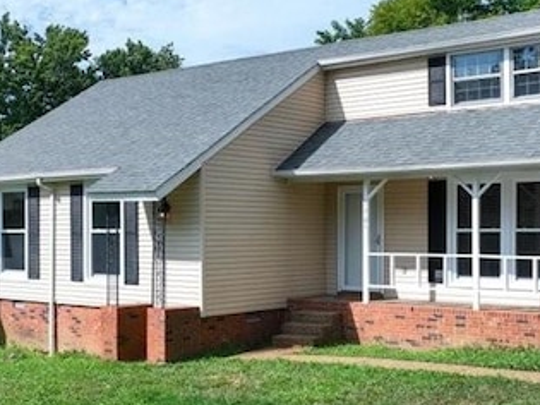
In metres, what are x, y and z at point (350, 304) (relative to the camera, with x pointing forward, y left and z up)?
(14.82, -1.34, -1.71)

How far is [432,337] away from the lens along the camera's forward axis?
13.8 meters

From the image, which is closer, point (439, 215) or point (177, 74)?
point (439, 215)

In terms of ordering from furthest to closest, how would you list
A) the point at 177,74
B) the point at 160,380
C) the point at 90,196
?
the point at 177,74
the point at 90,196
the point at 160,380

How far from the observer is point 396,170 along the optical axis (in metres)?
14.2

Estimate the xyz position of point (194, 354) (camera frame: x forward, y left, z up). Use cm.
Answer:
(1393, 120, -242)

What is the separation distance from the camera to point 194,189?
1431cm

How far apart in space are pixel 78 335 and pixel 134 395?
5.33 metres

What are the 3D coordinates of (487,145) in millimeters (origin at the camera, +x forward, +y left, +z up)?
(13990, -3338, 866)

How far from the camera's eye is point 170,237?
14532 mm

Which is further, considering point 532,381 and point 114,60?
point 114,60

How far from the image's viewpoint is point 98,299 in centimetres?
1557

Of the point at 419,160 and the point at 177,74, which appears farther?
the point at 177,74

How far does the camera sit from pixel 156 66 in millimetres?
47474

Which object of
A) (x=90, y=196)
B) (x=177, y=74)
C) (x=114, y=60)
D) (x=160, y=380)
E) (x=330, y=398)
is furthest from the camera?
(x=114, y=60)

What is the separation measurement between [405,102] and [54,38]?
31334 mm

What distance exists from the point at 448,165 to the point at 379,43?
4.54 m

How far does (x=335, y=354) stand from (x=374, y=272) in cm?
310

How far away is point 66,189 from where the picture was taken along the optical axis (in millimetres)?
16304

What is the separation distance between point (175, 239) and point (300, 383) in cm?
447

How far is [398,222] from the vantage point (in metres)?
16.1

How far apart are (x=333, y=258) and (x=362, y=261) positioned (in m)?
0.77

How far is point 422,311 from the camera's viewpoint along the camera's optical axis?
45.8 ft
